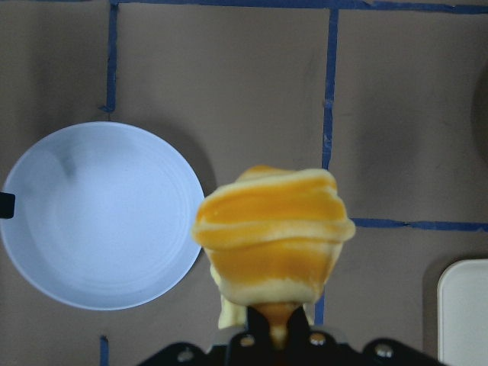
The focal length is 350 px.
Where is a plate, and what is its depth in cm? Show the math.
Position in the image: (99, 217)
Edge pixels: (95, 309), (107, 122)
Apparent span = √((107 - 95)² + (309 - 122)²) = 187 px
Physical span ≈ 20.9 cm
Distance = focal length · physical span / apparent span = 350 · 20.9 / 187 = 39.1 cm
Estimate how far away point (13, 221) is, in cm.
38.6
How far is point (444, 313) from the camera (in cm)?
40.3
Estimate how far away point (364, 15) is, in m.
0.390
